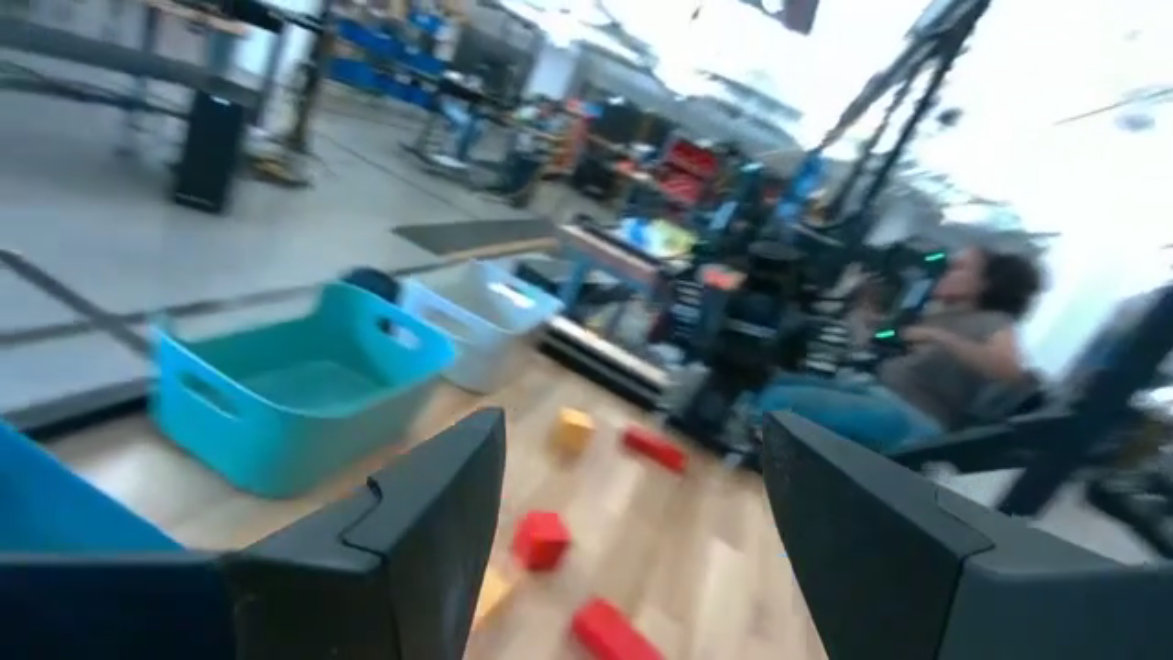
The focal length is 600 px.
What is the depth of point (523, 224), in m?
4.636
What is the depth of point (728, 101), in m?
4.201
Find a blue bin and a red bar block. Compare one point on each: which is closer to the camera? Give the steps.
Blue bin: at (242, 415), depth: about 34.6 cm
Red bar block: at (646, 440), depth: about 66.7 cm
Comparison: 34.6 < 66.7
Answer: blue bin
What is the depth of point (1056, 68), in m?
3.549
